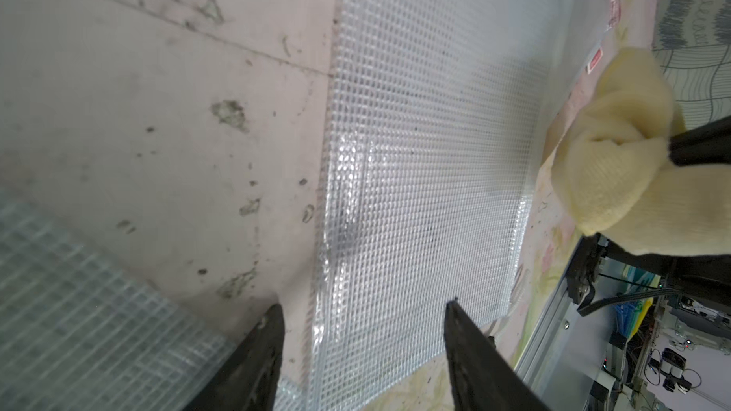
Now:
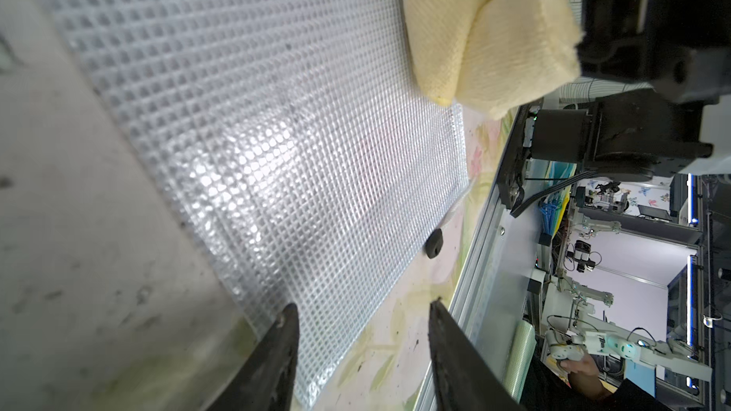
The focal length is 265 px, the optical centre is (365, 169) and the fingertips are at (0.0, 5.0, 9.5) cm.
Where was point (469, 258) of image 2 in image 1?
[529, 344]
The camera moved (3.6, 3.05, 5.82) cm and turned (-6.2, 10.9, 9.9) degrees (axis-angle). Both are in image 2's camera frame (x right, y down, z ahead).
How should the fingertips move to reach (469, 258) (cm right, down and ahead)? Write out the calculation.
In image 1: (529, 344)
Lens distortion: small, but non-square pixels can throw off triangulation
Estimated depth ~ 26.6 cm
Right of the camera ~ 10.4 cm
Down from the camera ~ 8.4 cm
From the fingertips = (right, down, depth) - fingertips = (10.4, 8.4, 26.6) - (0.0, 5.0, 9.5) = (10.4, 3.4, 17.1) cm
Between the fingers? no
